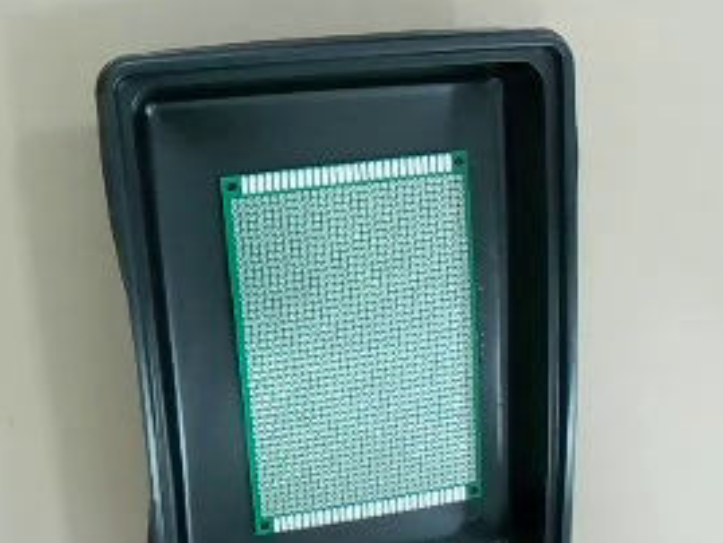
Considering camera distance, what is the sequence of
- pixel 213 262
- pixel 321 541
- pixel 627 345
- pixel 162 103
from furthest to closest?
pixel 627 345
pixel 321 541
pixel 213 262
pixel 162 103

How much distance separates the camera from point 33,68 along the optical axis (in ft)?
0.89

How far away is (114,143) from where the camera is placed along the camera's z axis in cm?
24.8

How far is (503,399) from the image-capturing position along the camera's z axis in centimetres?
32.8

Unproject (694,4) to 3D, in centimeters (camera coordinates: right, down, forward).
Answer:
(12.3, -9.5, 32.9)

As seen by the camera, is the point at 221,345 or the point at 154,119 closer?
the point at 154,119

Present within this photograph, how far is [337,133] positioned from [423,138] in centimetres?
2.8

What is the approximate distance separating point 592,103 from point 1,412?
0.22 metres

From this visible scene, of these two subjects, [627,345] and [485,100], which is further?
[627,345]

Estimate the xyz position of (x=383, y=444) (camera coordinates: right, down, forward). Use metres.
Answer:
(0.008, 0.057, 0.320)

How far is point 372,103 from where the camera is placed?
0.972 ft

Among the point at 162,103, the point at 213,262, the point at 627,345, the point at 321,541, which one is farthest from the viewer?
the point at 627,345

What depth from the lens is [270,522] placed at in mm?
314

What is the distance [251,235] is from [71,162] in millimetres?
59

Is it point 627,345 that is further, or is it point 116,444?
point 627,345

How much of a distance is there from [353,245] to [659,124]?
0.396 feet

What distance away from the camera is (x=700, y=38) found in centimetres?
33.1

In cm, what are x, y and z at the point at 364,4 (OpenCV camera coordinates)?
(0.3, -8.3, 29.6)

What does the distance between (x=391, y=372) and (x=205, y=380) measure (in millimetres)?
61

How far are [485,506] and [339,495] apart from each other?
2.12 inches

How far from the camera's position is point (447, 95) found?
0.30 m

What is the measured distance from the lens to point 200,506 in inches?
12.05

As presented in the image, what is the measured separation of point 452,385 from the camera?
0.32 m
